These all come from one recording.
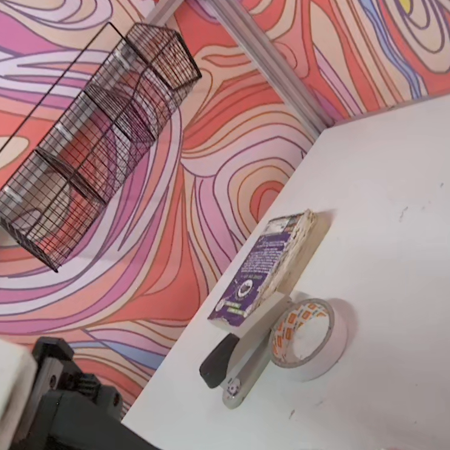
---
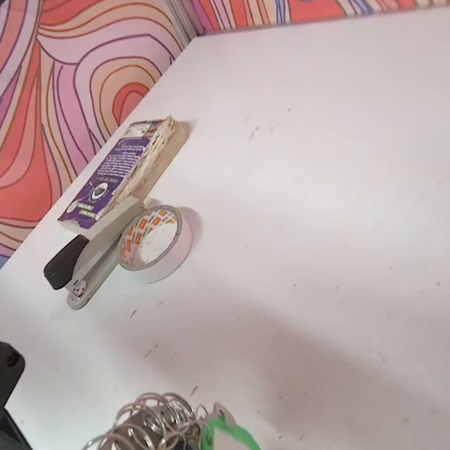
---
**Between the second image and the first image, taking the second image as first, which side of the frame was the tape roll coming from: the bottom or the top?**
the top

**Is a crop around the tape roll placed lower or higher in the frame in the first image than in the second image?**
lower

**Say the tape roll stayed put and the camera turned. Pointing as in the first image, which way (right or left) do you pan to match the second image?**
right

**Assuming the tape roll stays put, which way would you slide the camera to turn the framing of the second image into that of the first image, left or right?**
left

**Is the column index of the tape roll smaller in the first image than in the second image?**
no

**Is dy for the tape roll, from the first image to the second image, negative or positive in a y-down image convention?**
negative

